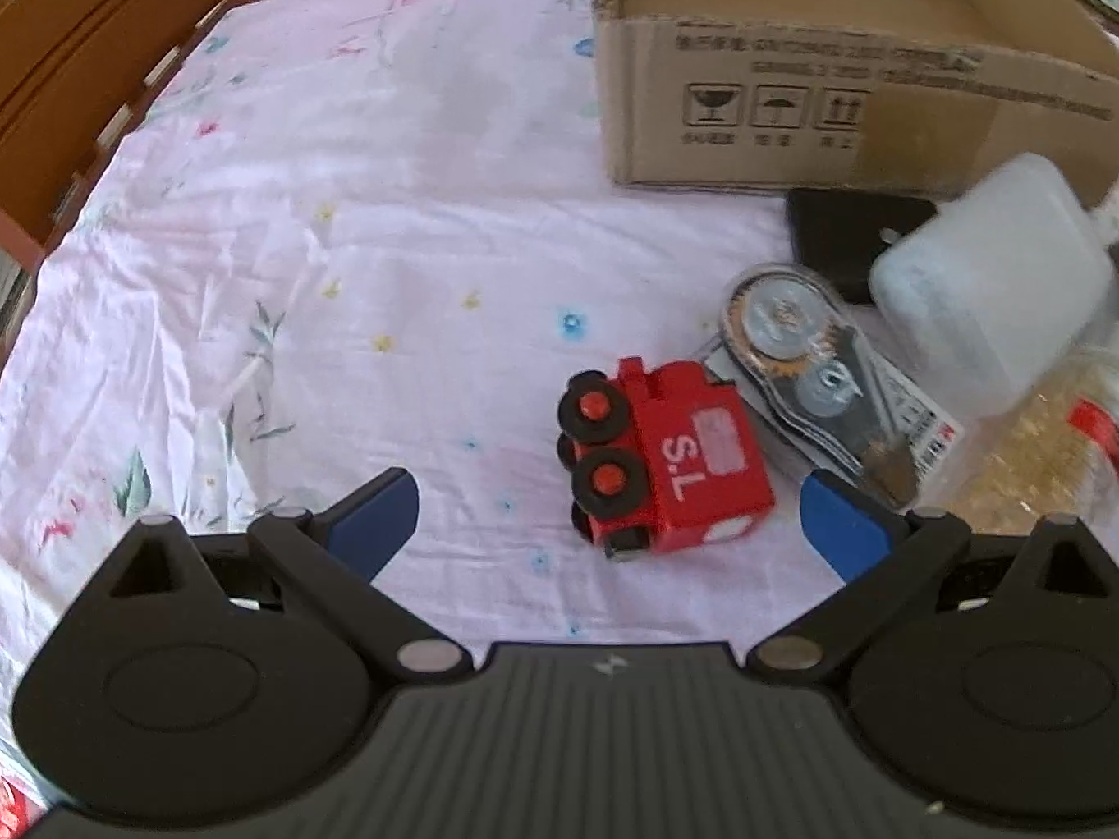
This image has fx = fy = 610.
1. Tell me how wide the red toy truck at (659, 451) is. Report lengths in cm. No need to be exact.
That'd be about 5cm.
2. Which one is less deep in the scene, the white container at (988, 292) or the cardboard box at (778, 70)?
Pretty sure it's the white container.
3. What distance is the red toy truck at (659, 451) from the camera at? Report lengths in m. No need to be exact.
Roughly 0.15m from the viewpoint.
